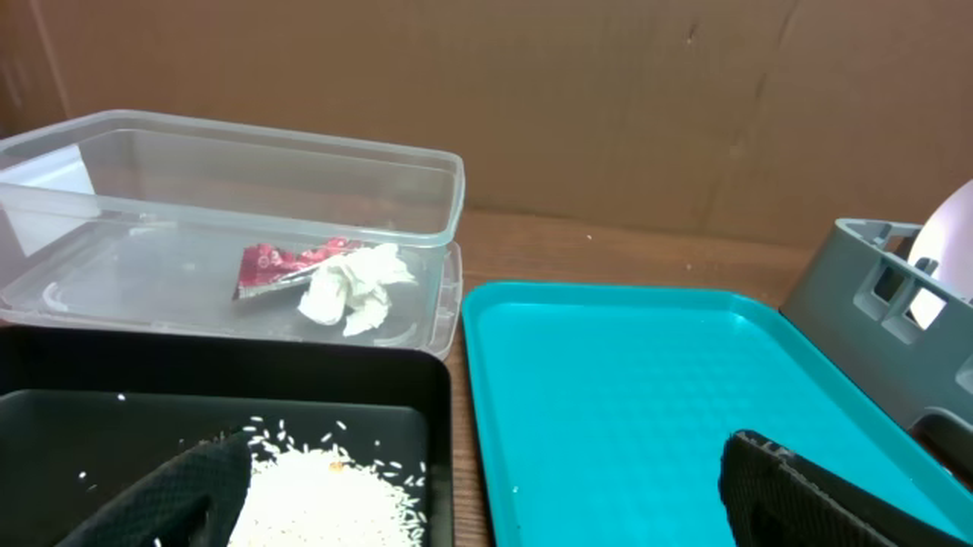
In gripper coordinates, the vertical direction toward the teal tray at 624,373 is down.
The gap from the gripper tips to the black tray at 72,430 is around 29 cm.
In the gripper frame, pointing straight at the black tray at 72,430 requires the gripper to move down.
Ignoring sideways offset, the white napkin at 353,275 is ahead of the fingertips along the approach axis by 23 cm.
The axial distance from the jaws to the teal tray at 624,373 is 24 cm.
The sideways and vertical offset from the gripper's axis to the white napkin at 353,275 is 9 cm left and 8 cm down.
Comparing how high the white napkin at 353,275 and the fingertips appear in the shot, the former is higher.
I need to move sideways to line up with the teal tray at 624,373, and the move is 11 cm right.
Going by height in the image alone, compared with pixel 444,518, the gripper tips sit higher.
